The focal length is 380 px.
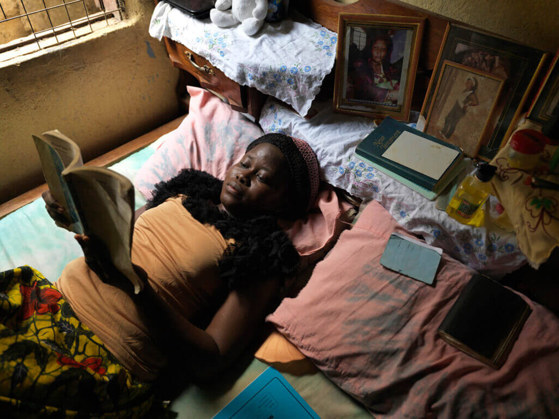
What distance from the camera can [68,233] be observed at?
1433 mm

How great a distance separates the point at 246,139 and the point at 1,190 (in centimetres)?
117

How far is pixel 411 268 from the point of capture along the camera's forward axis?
106cm

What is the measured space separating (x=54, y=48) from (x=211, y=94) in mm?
688

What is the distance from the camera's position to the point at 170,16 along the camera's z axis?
1.65 m

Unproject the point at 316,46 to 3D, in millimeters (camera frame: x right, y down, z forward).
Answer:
(136, -595, 1370)

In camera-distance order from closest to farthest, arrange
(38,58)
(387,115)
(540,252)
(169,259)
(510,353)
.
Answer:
(540,252)
(510,353)
(169,259)
(387,115)
(38,58)

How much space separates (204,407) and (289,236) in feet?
1.83

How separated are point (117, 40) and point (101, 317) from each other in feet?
4.55

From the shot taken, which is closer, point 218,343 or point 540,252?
point 540,252

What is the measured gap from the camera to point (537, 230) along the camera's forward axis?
706 mm

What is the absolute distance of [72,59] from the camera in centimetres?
168

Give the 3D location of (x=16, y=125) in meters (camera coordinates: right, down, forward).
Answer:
(-1.15, -0.37, 1.64)

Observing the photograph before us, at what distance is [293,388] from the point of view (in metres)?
1.03

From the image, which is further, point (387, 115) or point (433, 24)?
point (387, 115)

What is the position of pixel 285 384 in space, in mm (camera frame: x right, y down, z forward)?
(17, 486, 1043)

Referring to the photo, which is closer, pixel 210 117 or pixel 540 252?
pixel 540 252

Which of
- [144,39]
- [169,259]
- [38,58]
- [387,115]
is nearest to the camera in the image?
[169,259]

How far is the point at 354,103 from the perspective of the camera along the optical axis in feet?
4.49

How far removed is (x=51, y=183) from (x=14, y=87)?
3.32 ft

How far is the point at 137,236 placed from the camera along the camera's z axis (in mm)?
1153

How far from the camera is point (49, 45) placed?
5.35 ft

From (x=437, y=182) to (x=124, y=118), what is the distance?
163 centimetres
